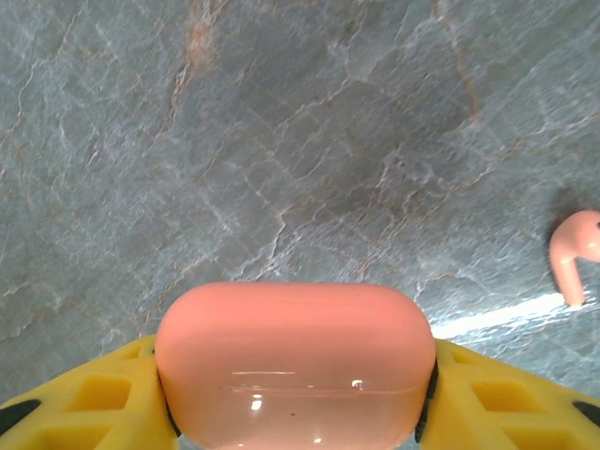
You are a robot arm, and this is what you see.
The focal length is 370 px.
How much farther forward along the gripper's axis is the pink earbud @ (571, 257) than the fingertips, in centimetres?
2.8
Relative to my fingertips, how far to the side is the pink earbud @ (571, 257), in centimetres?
8.3 right
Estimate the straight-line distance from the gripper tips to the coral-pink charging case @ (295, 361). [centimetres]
2.6
